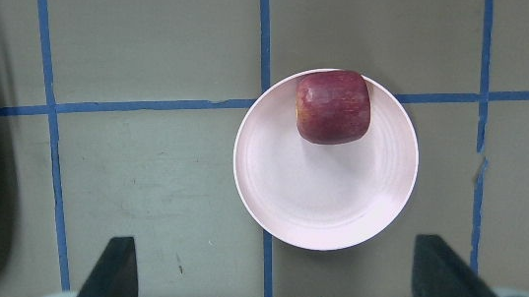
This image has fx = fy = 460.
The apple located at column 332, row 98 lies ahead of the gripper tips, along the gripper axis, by 28.6 centimetres.
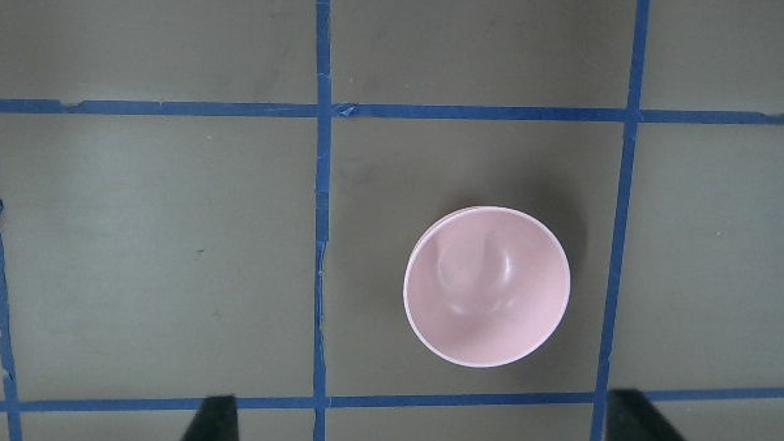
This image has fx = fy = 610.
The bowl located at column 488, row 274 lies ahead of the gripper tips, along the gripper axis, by 31.6 centimetres.
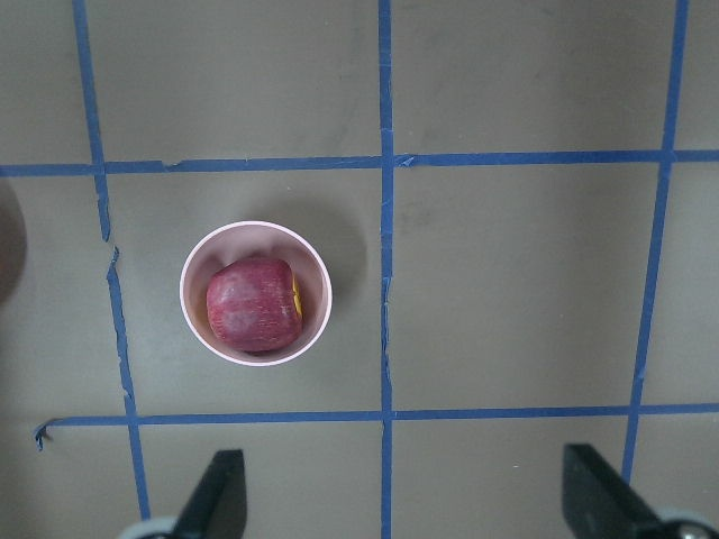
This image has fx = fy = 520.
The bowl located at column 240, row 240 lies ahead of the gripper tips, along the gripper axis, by 29.1 centimetres.
